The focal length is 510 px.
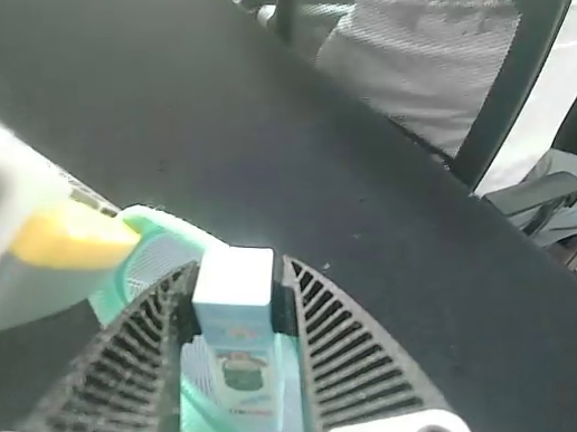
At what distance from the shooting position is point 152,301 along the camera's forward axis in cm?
11.0

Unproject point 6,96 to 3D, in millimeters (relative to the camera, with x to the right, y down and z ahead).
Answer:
(-205, -87, 365)

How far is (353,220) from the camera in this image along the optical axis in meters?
0.399

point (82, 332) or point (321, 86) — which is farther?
point (321, 86)

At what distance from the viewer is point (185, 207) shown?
35.5cm

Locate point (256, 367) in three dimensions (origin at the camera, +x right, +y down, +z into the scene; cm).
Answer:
(-0.8, 3.9, 13.0)

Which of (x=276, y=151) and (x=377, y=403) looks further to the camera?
(x=276, y=151)

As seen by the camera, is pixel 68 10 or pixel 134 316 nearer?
pixel 134 316

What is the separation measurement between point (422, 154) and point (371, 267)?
0.156 meters

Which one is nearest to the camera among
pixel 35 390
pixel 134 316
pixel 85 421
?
pixel 85 421

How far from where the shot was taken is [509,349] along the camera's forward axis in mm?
369

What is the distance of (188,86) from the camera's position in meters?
0.437

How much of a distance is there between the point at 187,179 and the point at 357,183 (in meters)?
0.144

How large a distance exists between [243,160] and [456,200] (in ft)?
0.641

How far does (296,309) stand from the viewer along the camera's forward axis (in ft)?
0.357

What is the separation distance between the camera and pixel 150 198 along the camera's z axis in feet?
1.147

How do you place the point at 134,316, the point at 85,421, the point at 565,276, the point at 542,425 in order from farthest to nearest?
the point at 565,276
the point at 542,425
the point at 134,316
the point at 85,421

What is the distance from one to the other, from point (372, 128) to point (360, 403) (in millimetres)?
418

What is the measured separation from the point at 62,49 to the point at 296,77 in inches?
8.31

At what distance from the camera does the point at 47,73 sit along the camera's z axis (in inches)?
15.51

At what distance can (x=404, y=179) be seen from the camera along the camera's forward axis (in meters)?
0.451

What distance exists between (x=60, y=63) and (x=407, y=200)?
30.6 centimetres

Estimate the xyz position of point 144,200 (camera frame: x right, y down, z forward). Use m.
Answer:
(-0.099, -0.011, 0.348)
